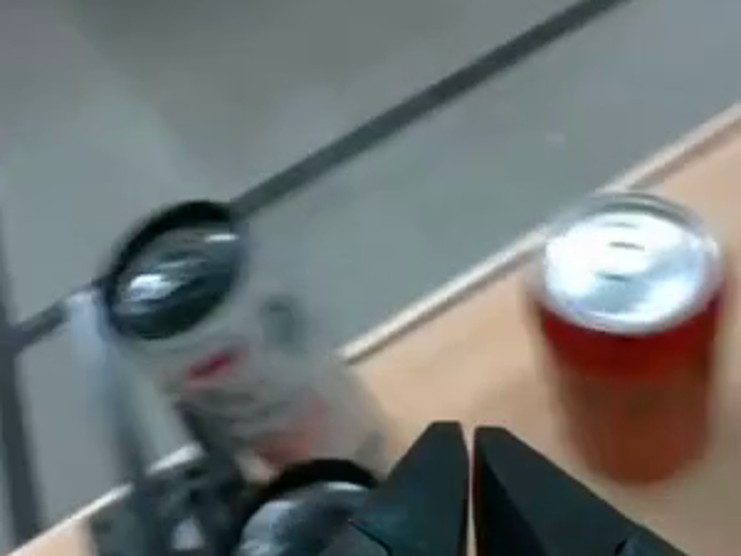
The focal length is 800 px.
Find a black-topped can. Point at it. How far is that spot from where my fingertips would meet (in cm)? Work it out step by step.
Where the fingertips would meet: pixel (469, 459), depth ≈ 11.0 cm
Black-topped can: pixel (203, 310), depth ≈ 24.8 cm
Ahead = object depth - fingertip depth = 24.8 - 11.0 = 13.8 cm
Right of the fingertips ≈ -6.9 cm
Down from the fingertips ≈ -2.2 cm
Distance = √(ahead² + right² + down²) = √(13.8² + (-6.9)² + (-2.2)²) = 15.6 cm
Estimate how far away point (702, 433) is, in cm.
31.1
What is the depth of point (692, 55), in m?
1.637
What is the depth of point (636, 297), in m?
0.242
